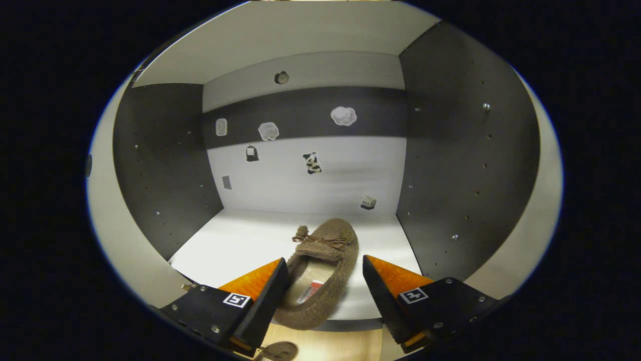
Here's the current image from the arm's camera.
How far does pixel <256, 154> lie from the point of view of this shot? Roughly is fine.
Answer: Approximately 34 centimeters.
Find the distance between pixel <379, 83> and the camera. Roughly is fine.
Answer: Approximately 24 centimeters.
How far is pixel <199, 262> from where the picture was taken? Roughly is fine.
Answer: Approximately 23 centimeters.
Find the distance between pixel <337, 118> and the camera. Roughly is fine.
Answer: Approximately 29 centimeters.
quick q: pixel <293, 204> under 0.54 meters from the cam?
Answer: Yes.
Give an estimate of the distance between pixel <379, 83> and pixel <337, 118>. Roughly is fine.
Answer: Approximately 12 centimeters.
